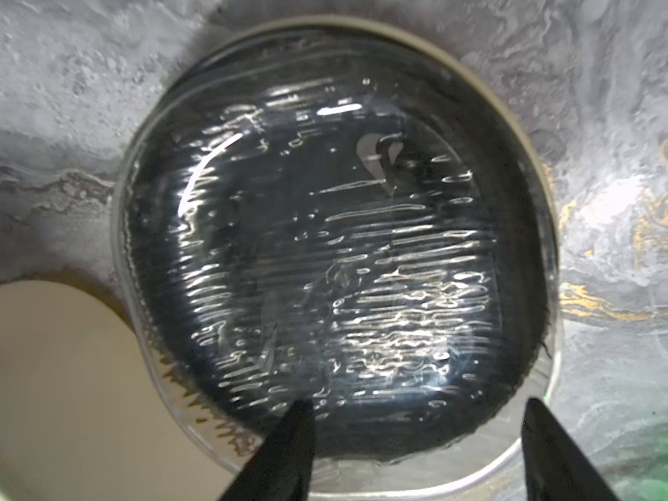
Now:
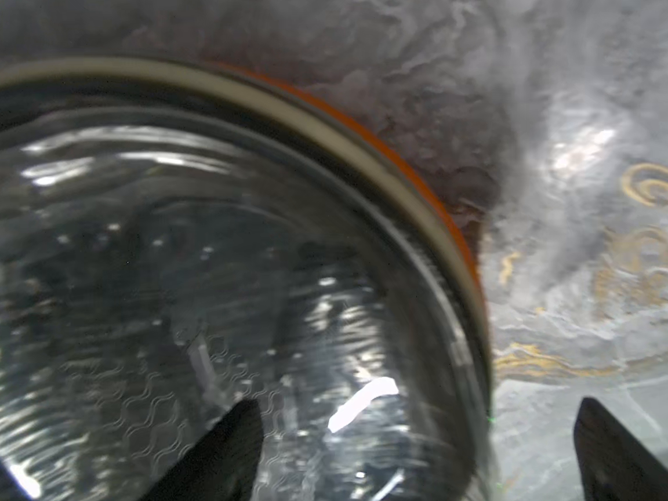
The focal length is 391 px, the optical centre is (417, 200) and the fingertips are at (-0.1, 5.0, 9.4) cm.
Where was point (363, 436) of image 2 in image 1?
[449, 326]
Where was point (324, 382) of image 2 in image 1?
[429, 270]
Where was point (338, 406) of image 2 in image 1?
[435, 297]
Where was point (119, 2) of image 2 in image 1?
out of view
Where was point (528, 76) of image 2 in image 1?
[593, 65]
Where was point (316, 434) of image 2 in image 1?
[414, 320]
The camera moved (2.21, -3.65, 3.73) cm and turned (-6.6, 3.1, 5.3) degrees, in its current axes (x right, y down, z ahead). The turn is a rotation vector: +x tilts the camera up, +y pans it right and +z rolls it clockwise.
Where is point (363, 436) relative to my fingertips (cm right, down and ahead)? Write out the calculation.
Same point in image 1: (449, 326)
Lens distortion: small
Without the rotation = (449, 326) rotated by (6.6, -3.1, -5.3) degrees = (436, 275)
Parallax in y = 275 - 436 = -161 px
Pixels from centre = 275 - 200 = 75 px
Depth = (focal length · move down - pixels from centre · move ahead) / parallax = (391 · (-3.65) - 75 · 3.73) / (-161) = (-1427.15 - 279.75) / (-161) = -1706.9 / (-161) = 10.6 cm
Right of the camera ≈ -1.5 cm
Down from the camera ≈ 6.0 cm
From the fingertips = (right, down, depth) - fingertips = (-1.5, 6.0, 10.6) - (-0.1, 5.0, 9.4) = (-1.4, 1.0, 1.2) cm
Would closing now pinch that exact spot? maybe
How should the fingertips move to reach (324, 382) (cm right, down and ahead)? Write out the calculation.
Same point in image 1: (429, 270)
Lens distortion: small
Without the rotation = (429, 270) rotated by (6.6, -3.1, -5.3) degrees = (412, 224)
Parallax in y = 224 - 382 = -158 px
Pixels from centre = 224 - 200 = 24 px
Depth = (focal length · move down - pixels from centre · move ahead) / parallax = (391 · (-3.65) - 24 · 3.73) / (-158) = (-1427.15 - 89.52) / (-158) = -1516.67 / (-158) = 9.6 cm
Right of the camera ≈ -2.3 cm
Down from the camera ≈ 4.2 cm
From the fingertips = (right, down, depth) - fingertips = (-2.3, 4.2, 9.6) - (-0.1, 5.0, 9.4) = (-2.2, -0.8, 0.2) cm
Would closing now pinch that exact spot? maybe
